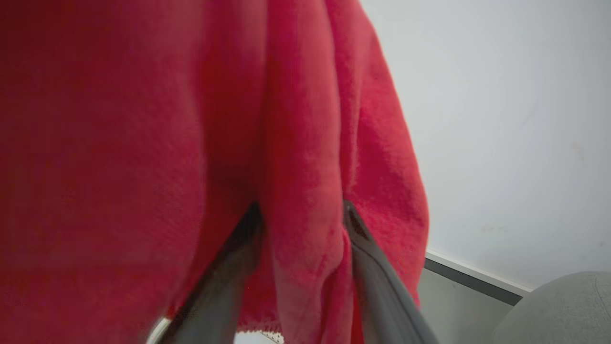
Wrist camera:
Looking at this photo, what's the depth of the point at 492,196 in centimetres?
54.0 centimetres
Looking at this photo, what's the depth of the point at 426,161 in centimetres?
58.8 centimetres
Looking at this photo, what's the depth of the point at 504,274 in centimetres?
59.7 centimetres
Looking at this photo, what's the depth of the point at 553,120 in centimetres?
42.2 centimetres
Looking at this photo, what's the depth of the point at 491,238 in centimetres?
58.1 centimetres
